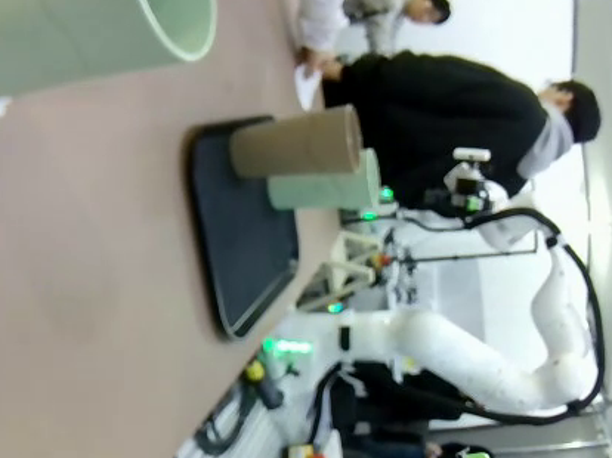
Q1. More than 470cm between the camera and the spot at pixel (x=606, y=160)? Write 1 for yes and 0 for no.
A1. 0

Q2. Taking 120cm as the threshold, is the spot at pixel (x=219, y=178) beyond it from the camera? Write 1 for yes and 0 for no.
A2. 0

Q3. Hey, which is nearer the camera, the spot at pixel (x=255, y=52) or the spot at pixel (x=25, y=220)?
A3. spot at pixel (x=25, y=220)

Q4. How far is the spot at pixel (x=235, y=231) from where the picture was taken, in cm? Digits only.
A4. 66.6

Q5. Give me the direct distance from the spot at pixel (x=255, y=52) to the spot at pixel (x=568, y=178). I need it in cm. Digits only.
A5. 362.9

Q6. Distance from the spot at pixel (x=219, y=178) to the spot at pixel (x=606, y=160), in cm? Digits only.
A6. 381.7

